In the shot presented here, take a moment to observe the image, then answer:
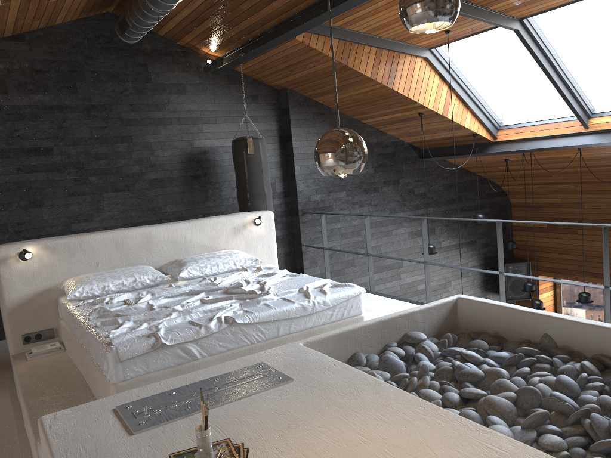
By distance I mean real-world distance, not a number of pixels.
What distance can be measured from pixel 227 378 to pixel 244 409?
345 millimetres

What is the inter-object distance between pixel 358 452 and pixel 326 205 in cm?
599

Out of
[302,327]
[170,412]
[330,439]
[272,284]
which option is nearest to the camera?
[330,439]

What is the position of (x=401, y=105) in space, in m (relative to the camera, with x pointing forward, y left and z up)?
(6.88, -1.25, 1.59)

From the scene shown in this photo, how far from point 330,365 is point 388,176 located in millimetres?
6037

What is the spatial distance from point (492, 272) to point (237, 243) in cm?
249

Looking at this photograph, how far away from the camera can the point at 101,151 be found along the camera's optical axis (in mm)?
6079

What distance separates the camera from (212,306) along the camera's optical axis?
3.60 m

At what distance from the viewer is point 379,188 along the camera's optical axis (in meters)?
8.14

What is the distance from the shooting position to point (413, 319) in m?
3.30

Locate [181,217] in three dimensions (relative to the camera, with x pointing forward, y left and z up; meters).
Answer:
(6.65, 1.56, 0.13)

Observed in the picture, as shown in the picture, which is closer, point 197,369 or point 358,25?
point 197,369

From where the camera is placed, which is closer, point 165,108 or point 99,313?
point 99,313

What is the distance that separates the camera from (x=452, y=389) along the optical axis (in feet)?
8.18

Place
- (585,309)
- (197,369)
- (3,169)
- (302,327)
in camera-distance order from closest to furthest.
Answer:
(197,369), (302,327), (3,169), (585,309)

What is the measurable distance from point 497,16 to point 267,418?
16.1ft

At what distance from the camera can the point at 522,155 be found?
7.74 meters

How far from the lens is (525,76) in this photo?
6387mm

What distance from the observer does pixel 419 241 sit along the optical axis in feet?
28.4

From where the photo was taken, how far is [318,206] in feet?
24.8

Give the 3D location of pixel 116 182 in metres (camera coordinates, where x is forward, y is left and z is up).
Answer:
(6.18, 2.21, 0.53)

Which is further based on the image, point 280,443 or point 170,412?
point 170,412

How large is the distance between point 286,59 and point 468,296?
12.8 feet
